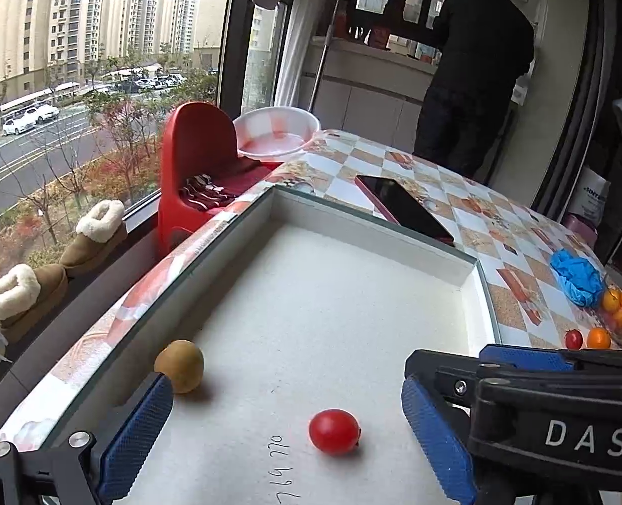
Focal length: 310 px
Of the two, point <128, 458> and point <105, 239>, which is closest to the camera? point <128, 458>
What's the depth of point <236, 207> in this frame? 0.309 meters
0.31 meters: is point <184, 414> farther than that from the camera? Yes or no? no
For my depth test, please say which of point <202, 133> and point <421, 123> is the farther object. point <421, 123>
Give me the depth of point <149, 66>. 0.935 meters
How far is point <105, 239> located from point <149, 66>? 0.750 meters
